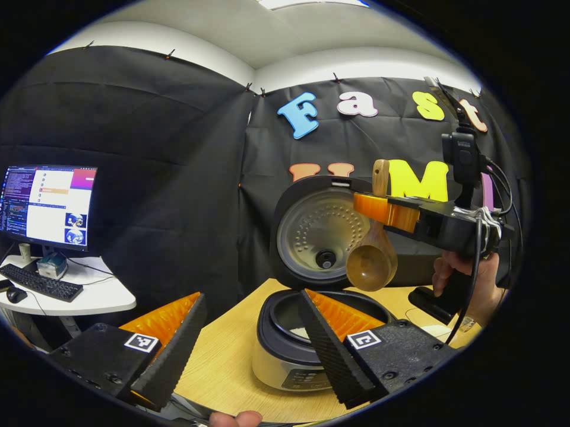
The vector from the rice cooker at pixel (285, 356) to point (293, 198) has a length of 25 centimetres.
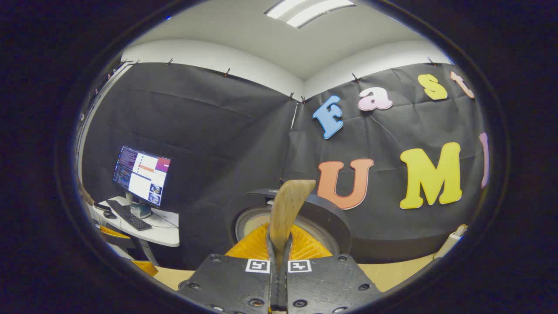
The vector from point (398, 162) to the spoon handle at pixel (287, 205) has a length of 73 centimetres.
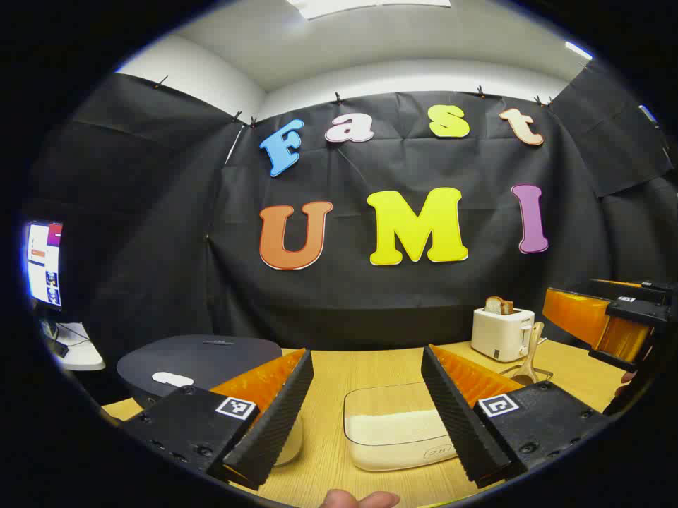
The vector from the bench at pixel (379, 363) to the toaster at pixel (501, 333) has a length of 36 centimetres.
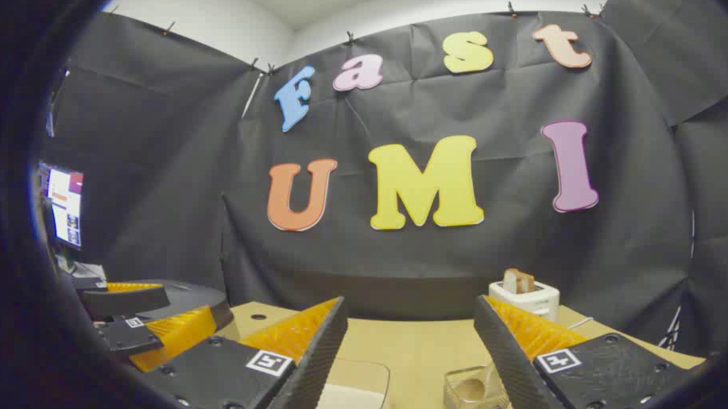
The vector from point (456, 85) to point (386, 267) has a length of 76 centimetres.
